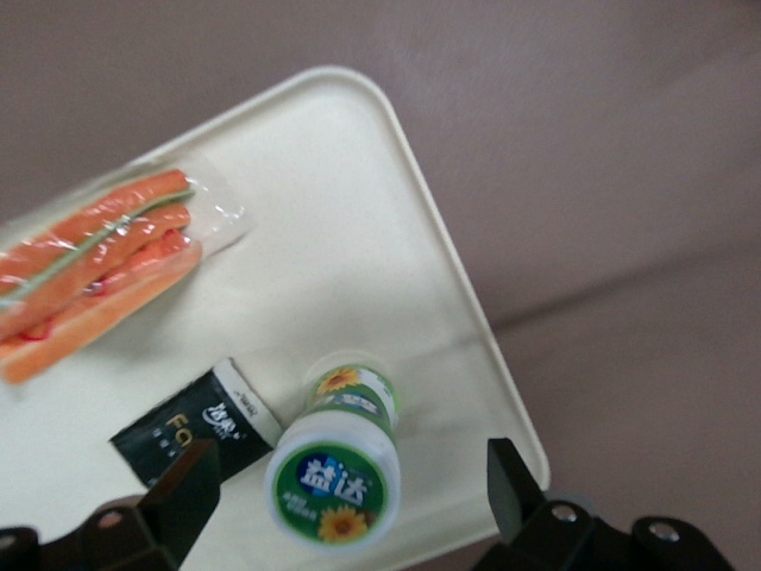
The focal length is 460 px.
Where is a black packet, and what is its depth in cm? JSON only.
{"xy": [218, 407], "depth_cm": 23.4}
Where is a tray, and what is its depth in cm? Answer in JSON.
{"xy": [347, 262], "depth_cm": 24.8}
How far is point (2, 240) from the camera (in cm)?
16.6
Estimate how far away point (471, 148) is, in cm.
23.7
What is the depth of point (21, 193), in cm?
25.1
